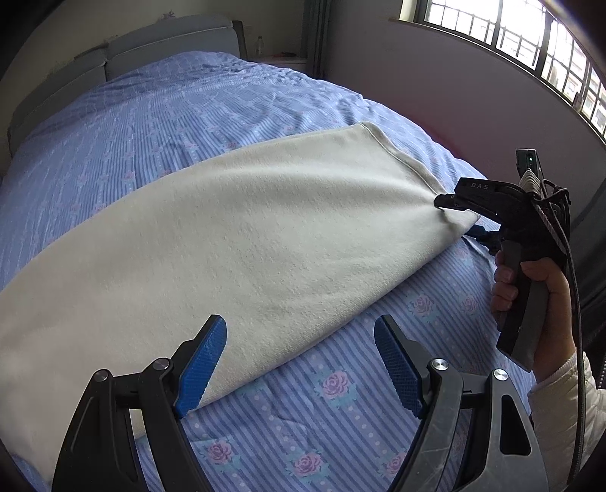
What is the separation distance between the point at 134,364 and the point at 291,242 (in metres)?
0.170

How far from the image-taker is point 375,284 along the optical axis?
7.30 inches

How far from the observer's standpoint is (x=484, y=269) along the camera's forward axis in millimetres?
216

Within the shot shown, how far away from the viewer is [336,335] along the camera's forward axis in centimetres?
17.2

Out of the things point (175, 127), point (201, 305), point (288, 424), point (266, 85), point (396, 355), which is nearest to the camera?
point (396, 355)

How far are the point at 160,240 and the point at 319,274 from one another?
0.500 ft

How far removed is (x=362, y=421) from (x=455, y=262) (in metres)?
0.188

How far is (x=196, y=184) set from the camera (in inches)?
8.96

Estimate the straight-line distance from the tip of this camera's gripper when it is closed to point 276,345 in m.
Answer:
0.040

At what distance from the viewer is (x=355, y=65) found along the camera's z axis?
1.156 metres

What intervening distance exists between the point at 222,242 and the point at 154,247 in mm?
70

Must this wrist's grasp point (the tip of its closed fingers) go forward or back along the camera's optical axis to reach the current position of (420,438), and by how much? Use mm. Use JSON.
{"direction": "back", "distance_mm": 89}

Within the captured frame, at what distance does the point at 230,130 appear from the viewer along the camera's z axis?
0.329 meters

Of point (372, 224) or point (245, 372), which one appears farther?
point (372, 224)

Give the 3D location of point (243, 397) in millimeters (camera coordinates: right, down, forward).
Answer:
(-42, 102, 143)

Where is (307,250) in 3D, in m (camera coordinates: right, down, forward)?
(0.005, -0.006, 0.200)

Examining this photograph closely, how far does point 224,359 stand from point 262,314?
0.145ft

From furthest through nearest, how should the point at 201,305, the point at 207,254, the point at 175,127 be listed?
the point at 175,127, the point at 207,254, the point at 201,305

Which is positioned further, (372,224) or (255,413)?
(372,224)

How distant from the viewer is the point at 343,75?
1279 millimetres

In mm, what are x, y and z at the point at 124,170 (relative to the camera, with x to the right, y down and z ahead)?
(-274, -134, 264)

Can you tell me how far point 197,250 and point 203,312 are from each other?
0.192 ft

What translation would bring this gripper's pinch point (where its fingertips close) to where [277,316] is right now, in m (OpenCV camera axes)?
(-0.017, 0.009, 0.036)

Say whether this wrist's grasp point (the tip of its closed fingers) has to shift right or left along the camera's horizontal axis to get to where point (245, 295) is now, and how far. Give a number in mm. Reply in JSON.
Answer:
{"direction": "left", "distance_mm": 43}

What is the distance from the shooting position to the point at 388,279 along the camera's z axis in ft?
0.618

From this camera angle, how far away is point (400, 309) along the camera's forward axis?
0.186 metres

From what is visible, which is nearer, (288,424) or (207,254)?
(288,424)
